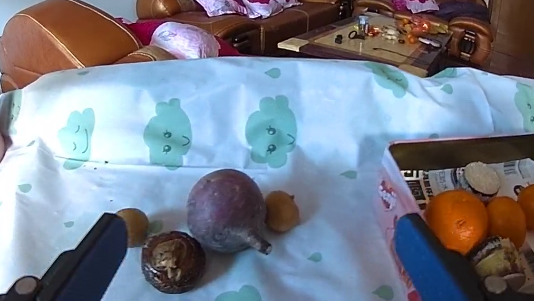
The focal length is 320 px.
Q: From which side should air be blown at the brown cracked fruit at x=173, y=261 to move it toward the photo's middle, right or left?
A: left
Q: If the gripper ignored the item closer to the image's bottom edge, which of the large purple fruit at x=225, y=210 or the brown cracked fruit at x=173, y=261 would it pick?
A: the large purple fruit
